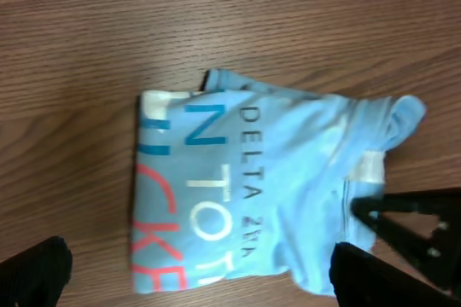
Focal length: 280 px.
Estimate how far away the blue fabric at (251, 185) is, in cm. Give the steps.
Actual size ≈ 22.5 cm
Edges: (136, 178), (381, 193)
Size in the image = sqrt((381 - 136)^2 + (193 - 178)^2) = 245 px
Depth = focal length * actual size / size in the image = 280 * 22.5 / 245 = 25.7 cm
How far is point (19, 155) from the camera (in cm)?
24.0
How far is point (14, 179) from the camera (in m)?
0.24
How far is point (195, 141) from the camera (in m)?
0.24
